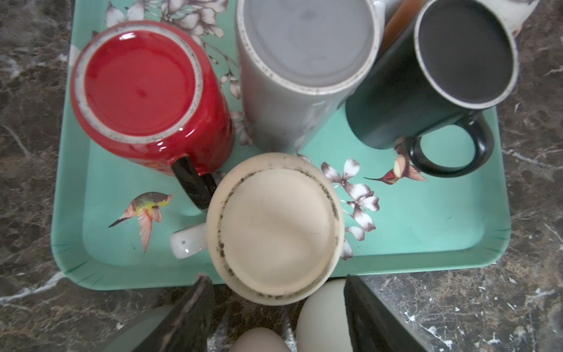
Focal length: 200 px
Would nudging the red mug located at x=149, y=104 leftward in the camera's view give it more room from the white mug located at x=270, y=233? yes
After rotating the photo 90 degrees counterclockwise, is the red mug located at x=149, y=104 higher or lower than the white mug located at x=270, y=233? lower
